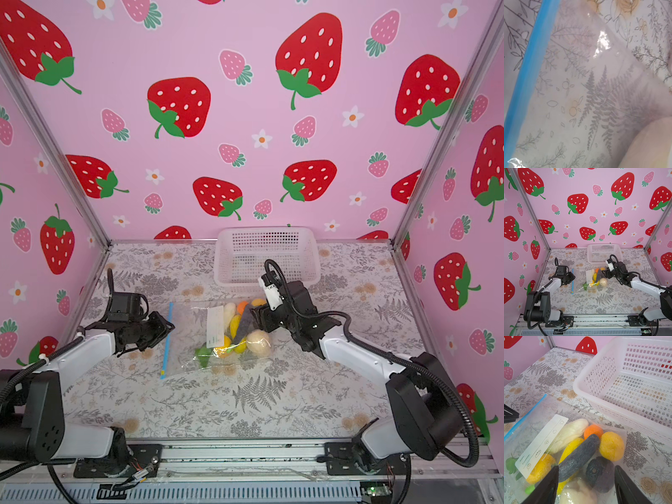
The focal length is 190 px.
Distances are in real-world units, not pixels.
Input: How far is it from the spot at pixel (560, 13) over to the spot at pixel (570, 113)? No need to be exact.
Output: 3 in.
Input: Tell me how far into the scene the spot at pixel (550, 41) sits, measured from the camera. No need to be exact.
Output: 6 in.
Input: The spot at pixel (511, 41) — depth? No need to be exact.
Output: 5 in.
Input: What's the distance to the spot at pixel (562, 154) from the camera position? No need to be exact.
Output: 7 in.
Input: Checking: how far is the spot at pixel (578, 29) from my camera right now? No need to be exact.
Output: 7 in.
